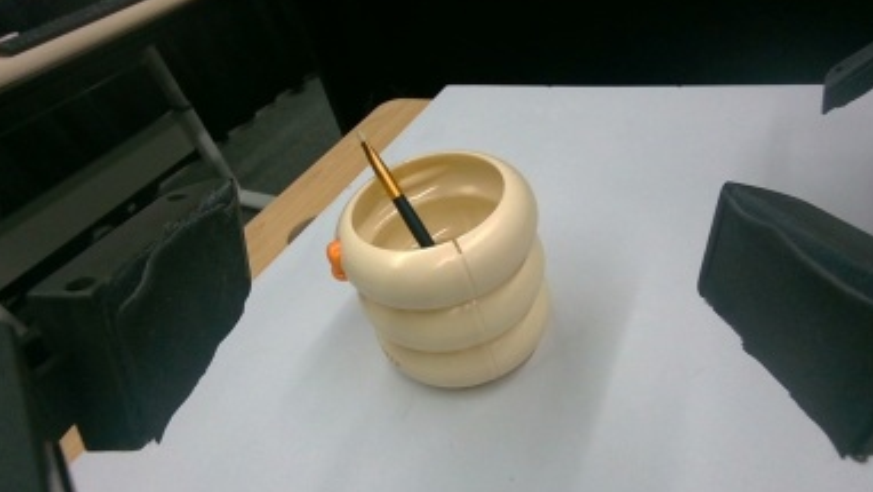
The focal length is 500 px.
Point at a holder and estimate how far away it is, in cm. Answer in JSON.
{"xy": [446, 268], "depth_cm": 21.5}
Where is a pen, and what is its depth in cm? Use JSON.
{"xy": [398, 195], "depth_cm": 26.8}
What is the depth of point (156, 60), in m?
1.497
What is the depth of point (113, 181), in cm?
153.8
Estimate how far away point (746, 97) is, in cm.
42.0
